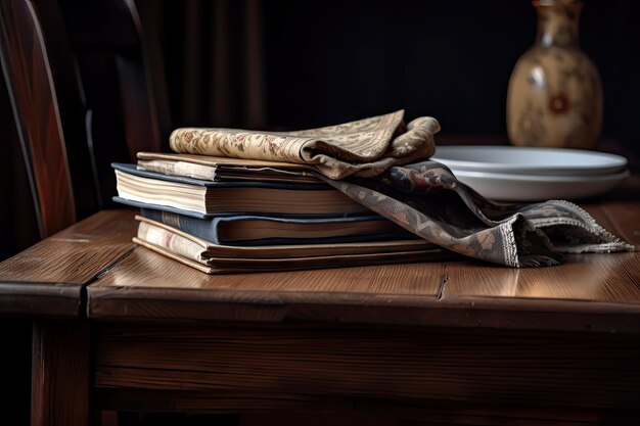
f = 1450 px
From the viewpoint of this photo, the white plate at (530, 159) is 1.79 meters away.
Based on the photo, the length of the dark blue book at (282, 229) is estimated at 0.23 meters.
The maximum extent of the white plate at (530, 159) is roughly 0.23 meters.
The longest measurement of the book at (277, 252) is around 0.27 meters.
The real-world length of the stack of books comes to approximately 0.28 meters.
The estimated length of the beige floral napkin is 0.23 meters.
